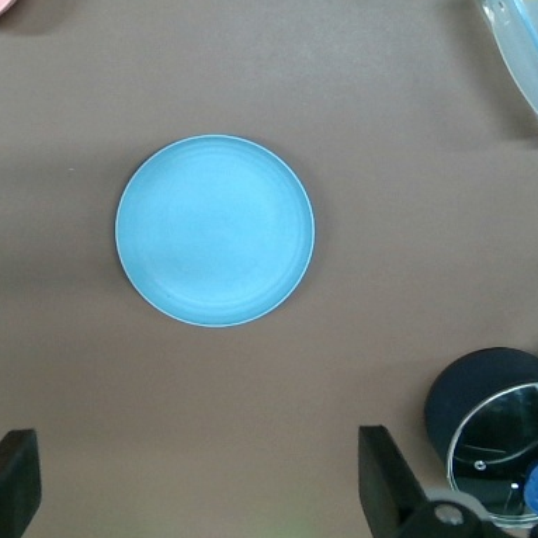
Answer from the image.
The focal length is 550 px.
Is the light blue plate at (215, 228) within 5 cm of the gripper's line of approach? yes
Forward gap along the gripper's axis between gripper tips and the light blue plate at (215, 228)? about 41.2 cm
